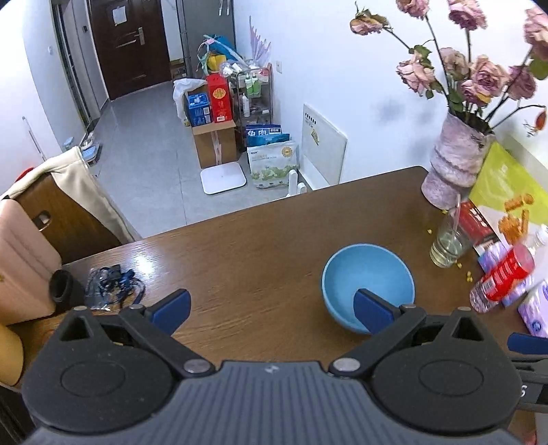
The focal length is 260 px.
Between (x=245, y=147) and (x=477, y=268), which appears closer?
(x=477, y=268)

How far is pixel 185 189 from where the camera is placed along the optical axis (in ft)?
5.75

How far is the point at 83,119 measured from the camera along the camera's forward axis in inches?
103.74

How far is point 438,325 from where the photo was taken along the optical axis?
0.08 meters

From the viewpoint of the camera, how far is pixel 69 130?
78.28 inches

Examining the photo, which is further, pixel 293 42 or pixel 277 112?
pixel 277 112

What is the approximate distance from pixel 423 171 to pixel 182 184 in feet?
5.27

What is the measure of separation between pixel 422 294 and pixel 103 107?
4656 millimetres

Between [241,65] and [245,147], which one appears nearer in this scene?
[241,65]

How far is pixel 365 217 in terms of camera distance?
1.779ft

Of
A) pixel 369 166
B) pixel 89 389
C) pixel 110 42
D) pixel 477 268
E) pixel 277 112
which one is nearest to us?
pixel 89 389

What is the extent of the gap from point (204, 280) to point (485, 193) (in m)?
0.64

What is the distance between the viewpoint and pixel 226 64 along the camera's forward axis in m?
1.58

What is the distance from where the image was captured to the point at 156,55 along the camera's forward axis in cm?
321.1

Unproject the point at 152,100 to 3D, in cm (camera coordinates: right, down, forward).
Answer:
(-178.1, -187.3, 311.0)

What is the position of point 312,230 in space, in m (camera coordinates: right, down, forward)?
(0.077, 0.004, 0.520)

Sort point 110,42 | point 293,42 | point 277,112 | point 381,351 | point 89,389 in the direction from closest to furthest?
point 89,389, point 381,351, point 293,42, point 277,112, point 110,42

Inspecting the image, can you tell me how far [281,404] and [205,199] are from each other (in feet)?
5.60

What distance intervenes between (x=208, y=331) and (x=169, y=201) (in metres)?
1.48

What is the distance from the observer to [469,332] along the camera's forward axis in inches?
2.81

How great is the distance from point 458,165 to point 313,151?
39.68 inches

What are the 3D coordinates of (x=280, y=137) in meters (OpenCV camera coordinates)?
(0.041, -0.600, 1.633)

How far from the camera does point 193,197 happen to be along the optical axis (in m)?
1.69
